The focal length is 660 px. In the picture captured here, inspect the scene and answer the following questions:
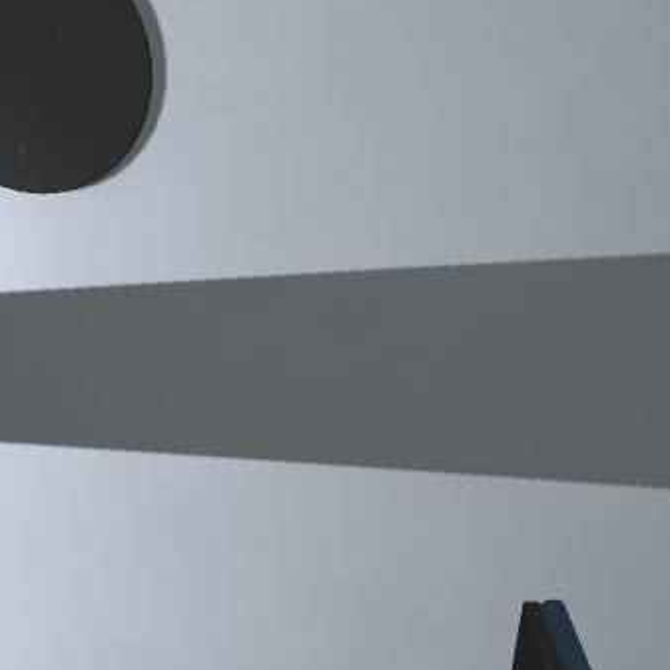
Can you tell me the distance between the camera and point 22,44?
0.908 feet

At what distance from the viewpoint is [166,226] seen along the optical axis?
29.4 cm

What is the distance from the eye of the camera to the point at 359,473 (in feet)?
1.037

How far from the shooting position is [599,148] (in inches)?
10.97

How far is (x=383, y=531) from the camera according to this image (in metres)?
0.323

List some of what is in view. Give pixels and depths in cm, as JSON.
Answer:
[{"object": "coaster", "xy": [24, 54], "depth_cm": 27.8}]

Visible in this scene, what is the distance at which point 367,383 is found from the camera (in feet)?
1.003

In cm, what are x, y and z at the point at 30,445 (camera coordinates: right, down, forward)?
(-14.8, 5.5, 32.1)

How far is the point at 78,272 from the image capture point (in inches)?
11.83

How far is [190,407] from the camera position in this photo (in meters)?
0.312

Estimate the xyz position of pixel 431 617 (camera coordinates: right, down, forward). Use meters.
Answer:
(0.051, 0.148, 0.333)
